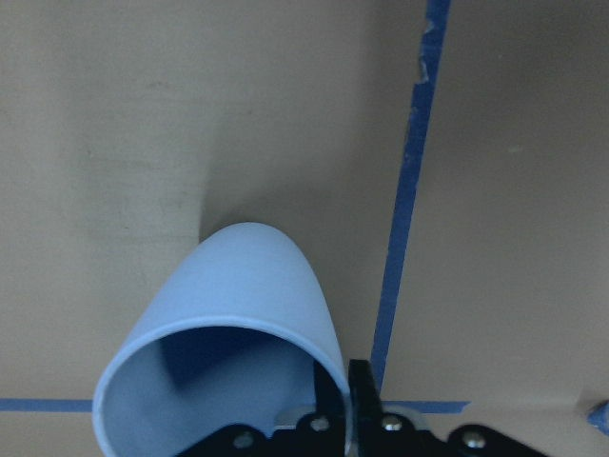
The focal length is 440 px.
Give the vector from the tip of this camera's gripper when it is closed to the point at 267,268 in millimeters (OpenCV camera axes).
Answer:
(-27, -44, 3)

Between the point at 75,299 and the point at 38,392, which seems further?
the point at 38,392

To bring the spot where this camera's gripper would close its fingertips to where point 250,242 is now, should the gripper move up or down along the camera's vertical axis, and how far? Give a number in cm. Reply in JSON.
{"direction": "up", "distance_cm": 5.2}

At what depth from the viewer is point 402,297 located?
0.807 ft

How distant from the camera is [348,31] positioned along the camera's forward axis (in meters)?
0.190

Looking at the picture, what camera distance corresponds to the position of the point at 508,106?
8.16 inches

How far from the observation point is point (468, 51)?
0.645ft

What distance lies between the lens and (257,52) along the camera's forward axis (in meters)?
0.191

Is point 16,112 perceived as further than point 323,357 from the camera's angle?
Yes

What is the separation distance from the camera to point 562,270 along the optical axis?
0.806 feet

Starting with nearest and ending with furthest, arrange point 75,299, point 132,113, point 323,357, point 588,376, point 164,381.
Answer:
1. point 323,357
2. point 164,381
3. point 132,113
4. point 75,299
5. point 588,376

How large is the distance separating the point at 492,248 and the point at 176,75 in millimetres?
180

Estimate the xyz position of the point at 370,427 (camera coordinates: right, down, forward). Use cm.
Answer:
(1.6, 5.1, 11.3)

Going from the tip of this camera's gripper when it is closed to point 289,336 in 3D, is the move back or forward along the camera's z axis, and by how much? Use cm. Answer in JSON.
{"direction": "back", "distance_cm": 3.3}

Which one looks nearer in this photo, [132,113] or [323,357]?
[323,357]

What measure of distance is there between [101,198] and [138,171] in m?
0.023

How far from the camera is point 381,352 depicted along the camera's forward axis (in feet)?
0.853

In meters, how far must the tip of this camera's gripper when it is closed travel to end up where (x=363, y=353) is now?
0.102

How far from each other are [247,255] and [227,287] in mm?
29

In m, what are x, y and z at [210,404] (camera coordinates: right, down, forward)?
(-0.040, 0.072, 0.184)

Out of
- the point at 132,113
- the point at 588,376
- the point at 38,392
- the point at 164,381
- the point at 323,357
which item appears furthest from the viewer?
the point at 588,376

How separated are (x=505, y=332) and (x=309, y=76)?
185 millimetres

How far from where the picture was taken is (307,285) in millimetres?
174

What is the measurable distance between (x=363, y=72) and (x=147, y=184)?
0.371 feet

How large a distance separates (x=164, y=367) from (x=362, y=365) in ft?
0.270

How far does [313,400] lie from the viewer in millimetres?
182

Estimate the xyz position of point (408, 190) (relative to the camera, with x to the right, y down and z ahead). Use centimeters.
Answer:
(5.1, -2.0, 22.1)
